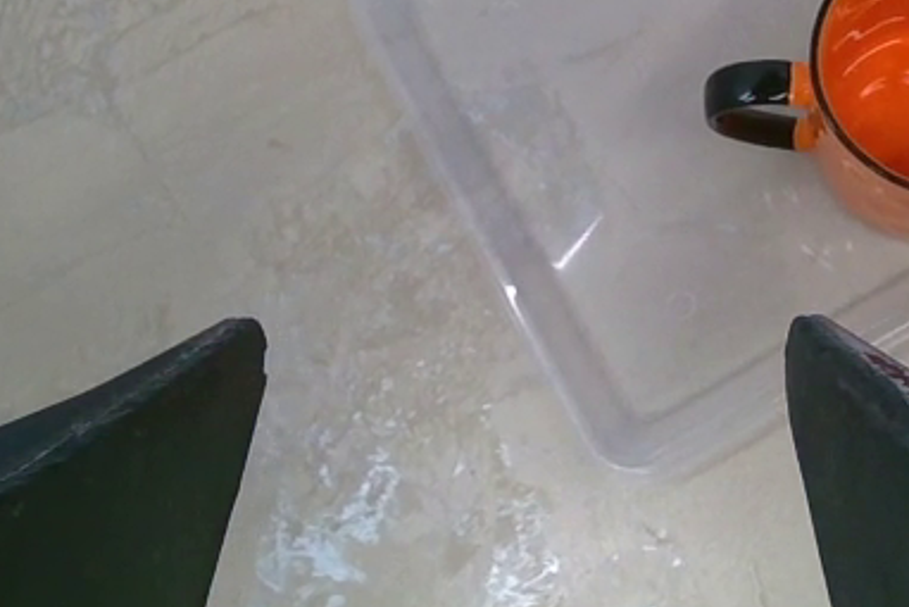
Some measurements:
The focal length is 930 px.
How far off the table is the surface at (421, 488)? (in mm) 0
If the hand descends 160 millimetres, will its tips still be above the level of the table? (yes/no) Yes
